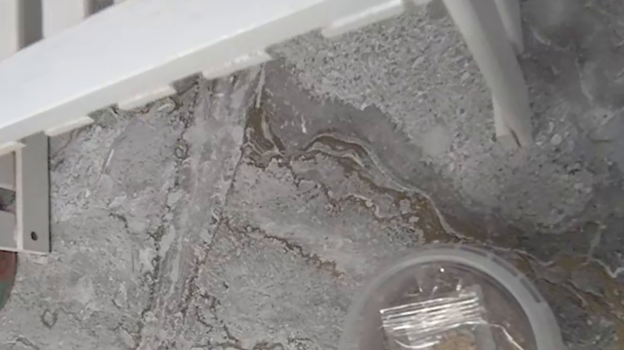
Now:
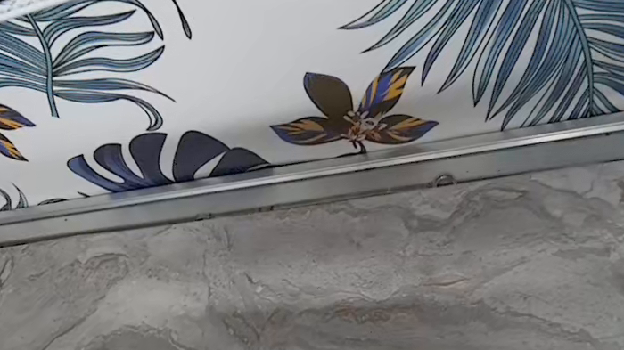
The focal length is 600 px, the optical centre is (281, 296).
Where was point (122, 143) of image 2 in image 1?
out of view
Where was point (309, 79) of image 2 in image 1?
out of view
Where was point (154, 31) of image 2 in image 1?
out of view
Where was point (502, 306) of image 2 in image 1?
out of view
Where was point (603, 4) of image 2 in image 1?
out of view
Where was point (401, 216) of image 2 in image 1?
out of view
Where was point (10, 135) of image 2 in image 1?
out of view
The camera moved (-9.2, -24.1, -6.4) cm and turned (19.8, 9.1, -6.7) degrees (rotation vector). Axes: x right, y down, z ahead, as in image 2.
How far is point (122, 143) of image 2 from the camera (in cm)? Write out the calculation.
Same point in image 1: out of view, so can't triangulate
Depth by eye ≈ 56.6 cm
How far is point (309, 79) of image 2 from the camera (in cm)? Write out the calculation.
Same point in image 1: out of view, so can't triangulate
Depth by eye ≈ 47.3 cm
